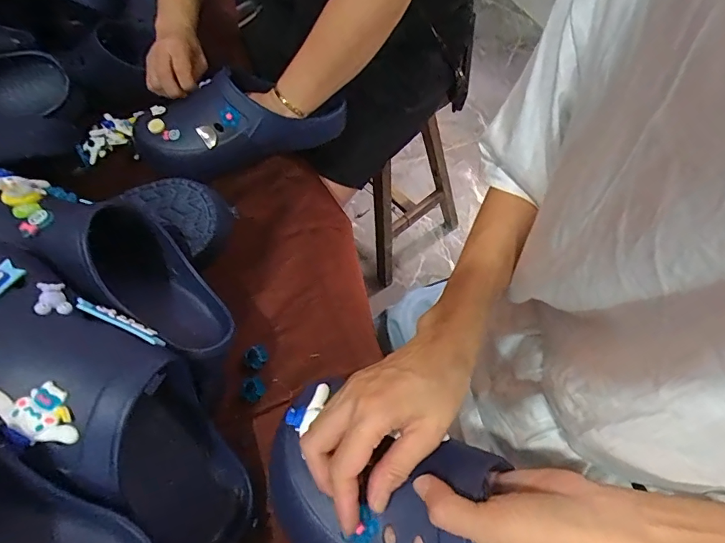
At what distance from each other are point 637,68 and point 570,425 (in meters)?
0.23

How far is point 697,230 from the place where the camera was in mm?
186

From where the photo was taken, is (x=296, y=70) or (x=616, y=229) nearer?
(x=616, y=229)

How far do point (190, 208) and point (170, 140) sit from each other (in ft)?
0.66

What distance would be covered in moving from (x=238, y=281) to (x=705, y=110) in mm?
429

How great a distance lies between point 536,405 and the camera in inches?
15.78

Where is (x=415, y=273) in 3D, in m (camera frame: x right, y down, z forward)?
(0.155, 0.005, 1.259)

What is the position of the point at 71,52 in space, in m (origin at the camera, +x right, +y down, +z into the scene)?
(-0.469, -0.354, 0.698)

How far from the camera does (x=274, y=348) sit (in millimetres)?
458

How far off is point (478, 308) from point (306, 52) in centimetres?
41.3

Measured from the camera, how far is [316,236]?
0.55 meters

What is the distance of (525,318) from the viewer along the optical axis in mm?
425

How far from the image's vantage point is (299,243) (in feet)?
1.75

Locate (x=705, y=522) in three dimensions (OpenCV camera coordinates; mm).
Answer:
(197, 144, 248)

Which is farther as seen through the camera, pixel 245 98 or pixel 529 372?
pixel 245 98

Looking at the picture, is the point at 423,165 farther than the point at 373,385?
Yes

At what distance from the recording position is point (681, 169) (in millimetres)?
192

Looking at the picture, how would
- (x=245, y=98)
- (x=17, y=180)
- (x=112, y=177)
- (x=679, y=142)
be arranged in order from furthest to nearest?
(x=112, y=177) → (x=245, y=98) → (x=17, y=180) → (x=679, y=142)

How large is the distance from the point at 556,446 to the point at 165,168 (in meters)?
0.56

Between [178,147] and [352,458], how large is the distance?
475mm

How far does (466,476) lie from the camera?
27.6 cm

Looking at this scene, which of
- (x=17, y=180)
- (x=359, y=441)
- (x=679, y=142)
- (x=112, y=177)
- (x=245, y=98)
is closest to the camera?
(x=679, y=142)

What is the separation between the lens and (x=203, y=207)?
1.382 feet
